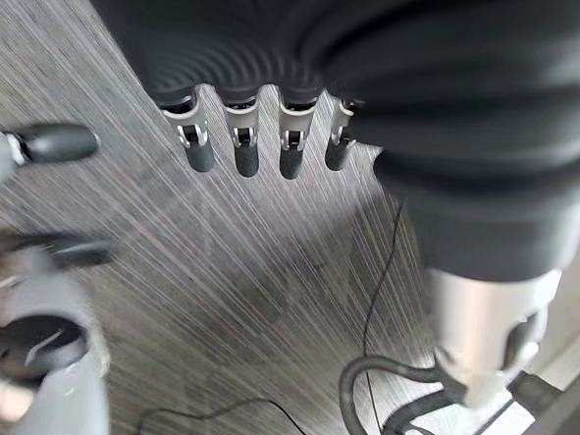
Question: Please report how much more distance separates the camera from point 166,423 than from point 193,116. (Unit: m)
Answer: 0.751 m.

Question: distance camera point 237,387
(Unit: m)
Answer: Approximately 0.962 m.

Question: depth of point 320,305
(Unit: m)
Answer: The depth is 1.012 m.

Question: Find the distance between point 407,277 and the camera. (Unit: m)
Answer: Somewhere near 1.179 m.

